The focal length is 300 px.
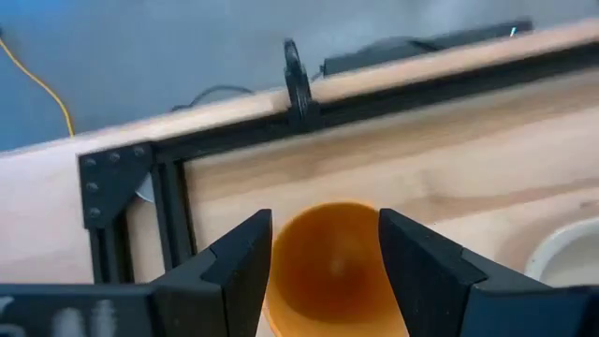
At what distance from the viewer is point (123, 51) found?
1.283 metres

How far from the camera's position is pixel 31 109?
1.248 m

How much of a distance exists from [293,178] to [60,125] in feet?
4.566

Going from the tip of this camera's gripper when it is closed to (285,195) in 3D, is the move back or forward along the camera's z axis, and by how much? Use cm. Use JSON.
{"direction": "forward", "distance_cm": 14.4}

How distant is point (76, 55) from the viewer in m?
1.297

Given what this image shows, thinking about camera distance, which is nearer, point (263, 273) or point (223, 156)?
point (263, 273)

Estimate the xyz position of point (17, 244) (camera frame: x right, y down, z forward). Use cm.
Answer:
(-24.1, 6.3, 25.5)

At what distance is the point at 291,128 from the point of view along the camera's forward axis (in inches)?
9.93

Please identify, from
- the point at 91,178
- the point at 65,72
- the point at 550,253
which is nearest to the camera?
the point at 550,253

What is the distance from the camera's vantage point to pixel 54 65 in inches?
50.94

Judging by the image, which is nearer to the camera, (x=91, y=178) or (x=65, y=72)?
(x=91, y=178)

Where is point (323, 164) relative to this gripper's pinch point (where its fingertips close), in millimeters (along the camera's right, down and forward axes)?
(8, -25, 148)

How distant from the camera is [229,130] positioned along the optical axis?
0.838 ft

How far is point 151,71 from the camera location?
4.111 feet

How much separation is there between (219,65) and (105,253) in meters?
1.127

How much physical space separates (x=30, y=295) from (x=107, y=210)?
23.8 centimetres

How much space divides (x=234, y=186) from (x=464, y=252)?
208 mm

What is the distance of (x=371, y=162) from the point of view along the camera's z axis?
0.255 m

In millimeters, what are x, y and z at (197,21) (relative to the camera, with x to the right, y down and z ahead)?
(-442, -639, 1281)

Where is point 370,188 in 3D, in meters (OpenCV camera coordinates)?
(0.057, 0.014, 0.251)

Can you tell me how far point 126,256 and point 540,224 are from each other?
33.4 cm

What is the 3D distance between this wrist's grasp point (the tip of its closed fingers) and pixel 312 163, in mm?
150

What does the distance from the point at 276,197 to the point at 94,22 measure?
154.9cm

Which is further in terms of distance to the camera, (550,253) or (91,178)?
(91,178)

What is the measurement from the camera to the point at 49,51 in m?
1.310

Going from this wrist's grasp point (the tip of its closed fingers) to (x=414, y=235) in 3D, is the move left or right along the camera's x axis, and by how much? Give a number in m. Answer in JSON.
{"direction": "right", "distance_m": 0.021}

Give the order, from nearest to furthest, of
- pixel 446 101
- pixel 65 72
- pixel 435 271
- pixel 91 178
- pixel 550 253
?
pixel 435 271 < pixel 550 253 < pixel 91 178 < pixel 446 101 < pixel 65 72
